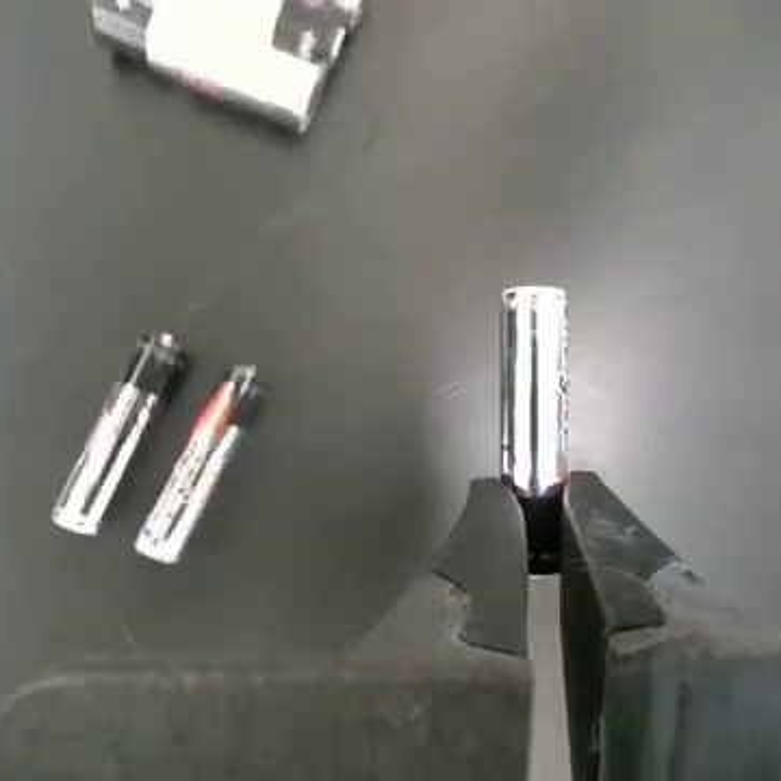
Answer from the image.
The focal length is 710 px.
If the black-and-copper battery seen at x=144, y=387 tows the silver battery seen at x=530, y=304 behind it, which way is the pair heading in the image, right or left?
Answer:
left
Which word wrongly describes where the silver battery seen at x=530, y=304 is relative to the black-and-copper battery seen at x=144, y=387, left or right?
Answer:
left
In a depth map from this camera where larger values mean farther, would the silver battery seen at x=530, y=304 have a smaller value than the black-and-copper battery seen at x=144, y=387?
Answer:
yes
